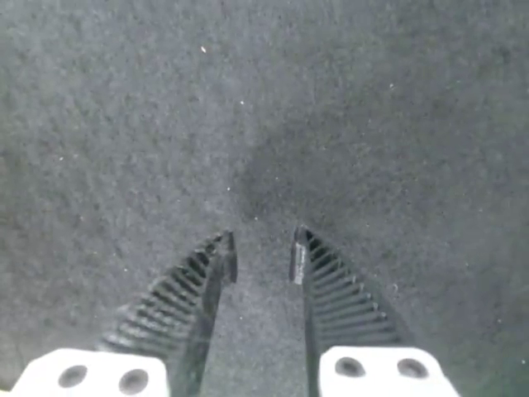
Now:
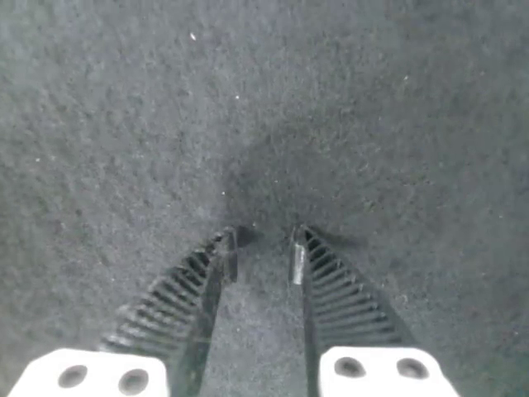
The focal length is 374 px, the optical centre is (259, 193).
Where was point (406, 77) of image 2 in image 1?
[391, 85]
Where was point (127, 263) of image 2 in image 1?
[140, 254]
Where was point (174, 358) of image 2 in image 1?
on the gripper
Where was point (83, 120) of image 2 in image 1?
[103, 123]
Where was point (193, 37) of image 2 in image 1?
[204, 50]
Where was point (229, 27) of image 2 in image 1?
[235, 41]
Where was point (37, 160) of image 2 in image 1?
[61, 158]
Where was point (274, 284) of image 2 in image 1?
[274, 274]
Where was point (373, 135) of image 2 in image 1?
[363, 136]
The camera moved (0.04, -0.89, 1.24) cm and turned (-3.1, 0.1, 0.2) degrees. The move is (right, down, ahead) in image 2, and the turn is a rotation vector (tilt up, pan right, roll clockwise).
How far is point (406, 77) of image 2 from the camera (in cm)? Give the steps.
Same point in image 1: (391, 85)
Lens distortion: small
Corrected for the turn = (391, 85) rotated by (3.1, -0.1, -0.2) degrees = (392, 62)
Disparity in y = 62 - 77 = -15 px
Pixels from centre = 62 - 193 = -131 px
Depth = (focal length · move down - pixels from centre · move ahead) / disparity = (374 · (-0.89) - (-131) · 1.24) / (-15) = (-332.86 - (-162.44)) / (-15) = -170.42 / (-15) = 11.4 cm
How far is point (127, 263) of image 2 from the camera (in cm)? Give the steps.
Same point in image 1: (140, 254)
Lens distortion: small
Corrected for the turn = (140, 254) rotated by (3.1, -0.1, -0.2) degrees = (140, 234)
Disparity in y = 234 - 263 = -29 px
Pixels from centre = 234 - 193 = 41 px
Depth = (focal length · move down - pixels from centre · move ahead) / disparity = (374 · (-0.89) - 41 · 1.24) / (-29) = (-332.86 - 50.84) / (-29) = -383.7 / (-29) = 13.2 cm
